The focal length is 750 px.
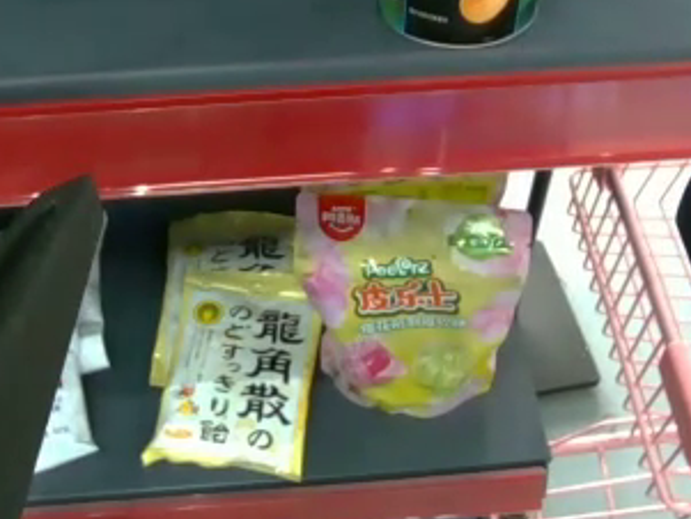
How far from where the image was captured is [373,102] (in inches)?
11.26

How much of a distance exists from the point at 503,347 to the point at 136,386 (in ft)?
1.153

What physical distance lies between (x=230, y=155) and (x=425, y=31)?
0.293 ft

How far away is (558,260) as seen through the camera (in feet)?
4.522

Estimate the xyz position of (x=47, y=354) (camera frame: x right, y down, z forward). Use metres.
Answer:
(-0.041, 0.013, 0.102)

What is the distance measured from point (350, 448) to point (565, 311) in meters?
0.757

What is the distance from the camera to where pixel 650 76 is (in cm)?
29.7

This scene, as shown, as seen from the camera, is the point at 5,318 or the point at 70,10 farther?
the point at 70,10

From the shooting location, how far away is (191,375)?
0.671 m

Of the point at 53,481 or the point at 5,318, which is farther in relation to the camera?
the point at 53,481

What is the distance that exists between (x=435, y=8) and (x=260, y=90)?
0.237ft

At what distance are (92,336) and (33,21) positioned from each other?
42.7 centimetres

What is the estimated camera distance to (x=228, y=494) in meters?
0.634

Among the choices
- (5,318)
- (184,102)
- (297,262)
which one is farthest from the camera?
(297,262)

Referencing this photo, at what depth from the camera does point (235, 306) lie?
0.709 meters

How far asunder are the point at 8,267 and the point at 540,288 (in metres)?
1.298

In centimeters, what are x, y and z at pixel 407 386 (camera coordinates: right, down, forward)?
(5.4, 11.0, 65.6)

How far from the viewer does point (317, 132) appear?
0.948 feet

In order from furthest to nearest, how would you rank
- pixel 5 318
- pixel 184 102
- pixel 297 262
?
pixel 297 262
pixel 184 102
pixel 5 318

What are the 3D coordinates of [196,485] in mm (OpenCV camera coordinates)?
(-124, 188, 629)

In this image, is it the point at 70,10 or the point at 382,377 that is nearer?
the point at 70,10

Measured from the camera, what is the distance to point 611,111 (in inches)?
11.89

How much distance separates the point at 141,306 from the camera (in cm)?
74.3
